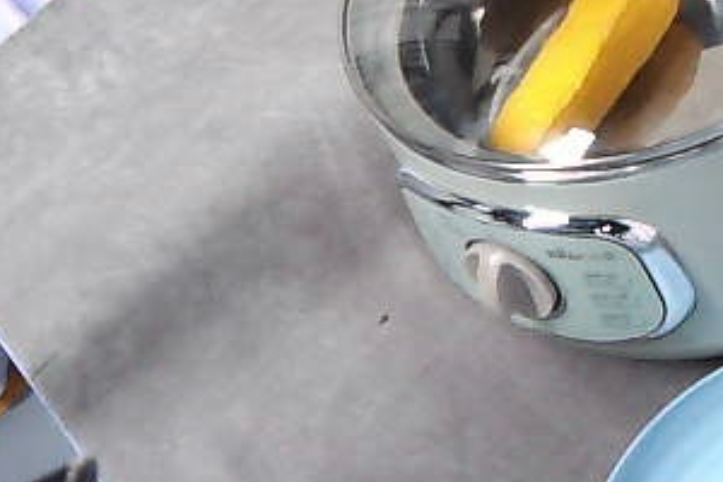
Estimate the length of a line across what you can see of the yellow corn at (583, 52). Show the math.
Actual size ~ 4.1 cm
Opposite edges: (551, 32), (630, 83)
Apparent size = sqrt((630 - 551)**2 + (83 - 32)**2) = 94 px
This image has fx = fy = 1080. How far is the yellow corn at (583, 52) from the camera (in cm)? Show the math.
Depth = focal length * actual size / apparent size = 1080 * 4.1 / 94 = 47.1 cm
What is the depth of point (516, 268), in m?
0.387
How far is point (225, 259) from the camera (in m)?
0.595
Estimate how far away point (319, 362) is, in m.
0.527
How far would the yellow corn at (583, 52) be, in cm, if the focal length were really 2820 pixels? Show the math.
Depth = focal length * actual size / apparent size = 2820 * 4.1 / 94 = 123.0 cm
